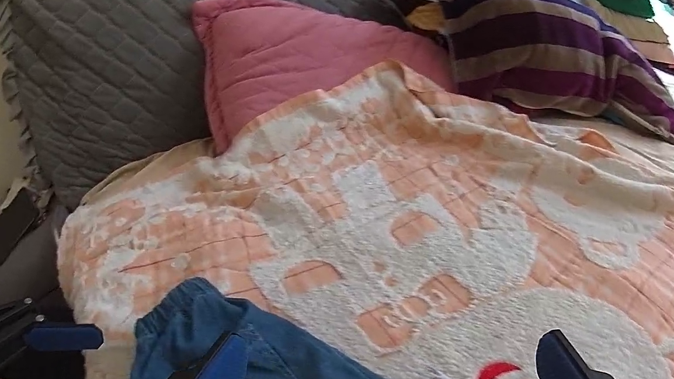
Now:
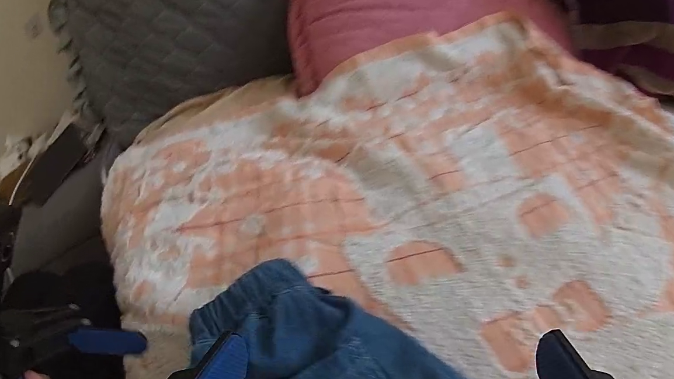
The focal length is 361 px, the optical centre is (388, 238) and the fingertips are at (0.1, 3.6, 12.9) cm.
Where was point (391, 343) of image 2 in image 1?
[280, 328]
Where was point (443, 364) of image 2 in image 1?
[321, 343]
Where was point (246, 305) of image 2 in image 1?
[173, 309]
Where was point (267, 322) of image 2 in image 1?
[188, 318]
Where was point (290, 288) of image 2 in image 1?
[203, 294]
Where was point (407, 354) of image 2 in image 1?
[292, 335]
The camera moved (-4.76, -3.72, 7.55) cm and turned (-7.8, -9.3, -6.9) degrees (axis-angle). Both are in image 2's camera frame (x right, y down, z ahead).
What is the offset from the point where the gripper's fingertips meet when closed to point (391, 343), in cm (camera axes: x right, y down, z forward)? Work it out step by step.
Match in image 1: (280, 328)
Lens distortion: small
With the camera's turn undone = (280, 328) rotated by (7.8, 9.3, 6.9) degrees = (336, 266)
Parallax in y = 266 - 343 = -77 px
Pixels from centre = 266 - 238 = 28 px
Depth = (focal length * move down - pixels from centre * move ahead) / parallax = (361 * (-3.72) - 28 * 7.55) / (-77) = (-1342.92 - 211.4) / (-77) = -1554.32 / (-77) = 20.2 cm
Right of the camera ~ 0.2 cm
Down from the camera ~ 6.0 cm
From the fingertips = (right, down, depth) - fingertips = (0.2, 6.0, 20.2) - (0.1, 3.6, 12.9) = (0.1, 2.4, 7.3) cm
Between the fingers? no
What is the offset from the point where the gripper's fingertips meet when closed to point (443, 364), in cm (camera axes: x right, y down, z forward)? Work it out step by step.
Match in image 1: (321, 343)
Lens distortion: small
With the camera's turn undone = (321, 343) rotated by (7.8, 9.3, 6.9) degrees = (373, 285)
Parallax in y = 285 - 364 = -79 px
Pixels from centre = 285 - 238 = 47 px
Depth = (focal length * move down - pixels from centre * move ahead) / parallax = (361 * (-3.72) - 47 * 7.55) / (-79) = (-1342.92 - 354.85) / (-79) = -1697.77 / (-79) = 21.5 cm
Right of the camera ~ 3.5 cm
Down from the camera ~ 8.0 cm
From the fingertips = (right, down, depth) - fingertips = (3.5, 8.0, 21.5) - (0.1, 3.6, 12.9) = (3.4, 4.4, 8.6) cm
Between the fingers? no
